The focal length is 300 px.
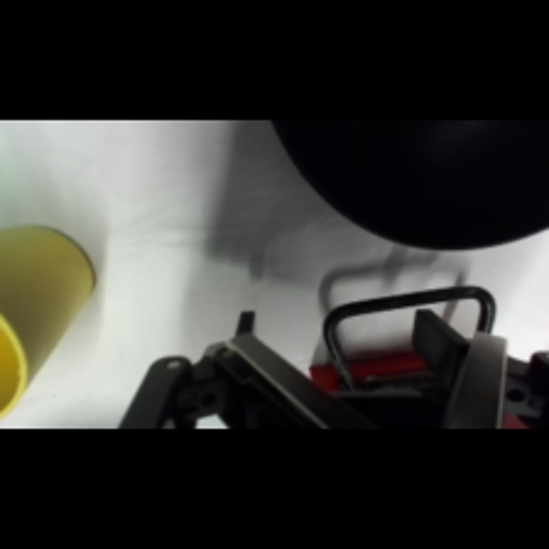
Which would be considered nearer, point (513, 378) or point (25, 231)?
point (513, 378)

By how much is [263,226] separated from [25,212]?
0.13 metres

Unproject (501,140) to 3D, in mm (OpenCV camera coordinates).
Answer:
(119, -73, 157)

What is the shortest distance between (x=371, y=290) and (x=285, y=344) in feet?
0.23

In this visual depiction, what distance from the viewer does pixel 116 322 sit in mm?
197

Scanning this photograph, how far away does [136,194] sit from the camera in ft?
0.55

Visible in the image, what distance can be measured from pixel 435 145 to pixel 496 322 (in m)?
0.14

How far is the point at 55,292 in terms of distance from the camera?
0.465ft

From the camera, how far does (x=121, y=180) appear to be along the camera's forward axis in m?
0.16

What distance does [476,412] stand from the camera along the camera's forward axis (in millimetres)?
72

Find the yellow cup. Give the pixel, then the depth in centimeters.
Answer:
(37, 300), 12.9 centimeters

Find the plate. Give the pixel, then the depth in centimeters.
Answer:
(417, 177), 16.0 centimeters

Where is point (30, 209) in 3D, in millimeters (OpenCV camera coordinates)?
(-137, -39, 166)

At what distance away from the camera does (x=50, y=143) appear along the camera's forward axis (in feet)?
0.51

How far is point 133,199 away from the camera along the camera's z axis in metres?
0.17

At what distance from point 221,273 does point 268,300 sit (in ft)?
0.12

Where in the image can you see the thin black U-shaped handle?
(410,307)

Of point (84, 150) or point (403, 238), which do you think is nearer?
point (403, 238)

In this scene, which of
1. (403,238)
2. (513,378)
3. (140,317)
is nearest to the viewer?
(513,378)

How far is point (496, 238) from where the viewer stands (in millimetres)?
134
